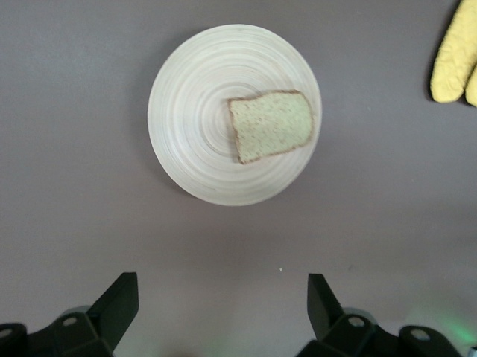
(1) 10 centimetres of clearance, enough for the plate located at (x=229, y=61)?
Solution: No
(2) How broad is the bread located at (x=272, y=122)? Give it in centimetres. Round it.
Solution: 14 centimetres
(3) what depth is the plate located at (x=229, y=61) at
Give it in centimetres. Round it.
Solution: 48 centimetres
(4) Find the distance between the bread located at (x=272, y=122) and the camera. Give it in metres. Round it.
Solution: 0.51 metres
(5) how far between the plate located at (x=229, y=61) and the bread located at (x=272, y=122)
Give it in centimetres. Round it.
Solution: 13 centimetres
